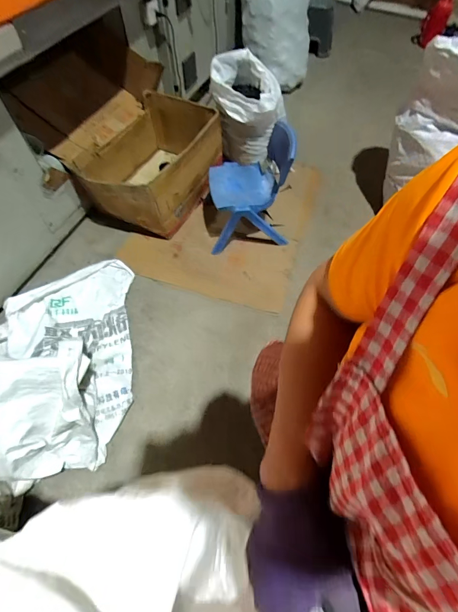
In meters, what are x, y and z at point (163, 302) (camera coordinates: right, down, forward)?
(-0.263, -0.018, 1.403)

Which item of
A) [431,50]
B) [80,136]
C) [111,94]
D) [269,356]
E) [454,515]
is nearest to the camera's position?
[454,515]

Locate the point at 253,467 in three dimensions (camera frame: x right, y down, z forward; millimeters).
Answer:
(86, 528, 1169)

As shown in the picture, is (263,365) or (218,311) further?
(218,311)

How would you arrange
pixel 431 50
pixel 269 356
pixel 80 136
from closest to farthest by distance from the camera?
pixel 269 356
pixel 431 50
pixel 80 136

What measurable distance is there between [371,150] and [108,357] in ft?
5.42

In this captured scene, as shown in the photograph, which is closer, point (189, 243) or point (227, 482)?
point (227, 482)

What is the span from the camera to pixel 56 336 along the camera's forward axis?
1323 millimetres

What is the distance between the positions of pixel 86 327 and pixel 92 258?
0.38 meters

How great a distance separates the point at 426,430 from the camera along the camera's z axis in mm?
186

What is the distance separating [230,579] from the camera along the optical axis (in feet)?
1.24

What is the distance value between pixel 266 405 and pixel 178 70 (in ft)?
5.96

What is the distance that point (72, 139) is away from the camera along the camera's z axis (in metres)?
1.39

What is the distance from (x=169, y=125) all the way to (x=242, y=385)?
50.58 inches

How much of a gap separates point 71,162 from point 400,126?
4.535ft

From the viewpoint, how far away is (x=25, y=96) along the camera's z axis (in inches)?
52.69

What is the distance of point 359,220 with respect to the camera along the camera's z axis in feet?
5.03

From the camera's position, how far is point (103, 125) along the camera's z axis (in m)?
1.49

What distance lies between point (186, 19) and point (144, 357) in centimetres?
170.1

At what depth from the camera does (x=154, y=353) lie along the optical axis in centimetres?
130.3

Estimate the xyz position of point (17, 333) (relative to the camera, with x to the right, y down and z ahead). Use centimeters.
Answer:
(-77.7, 9.6, 131.7)

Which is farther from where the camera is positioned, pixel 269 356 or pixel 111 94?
pixel 111 94

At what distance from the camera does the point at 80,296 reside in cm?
139.4
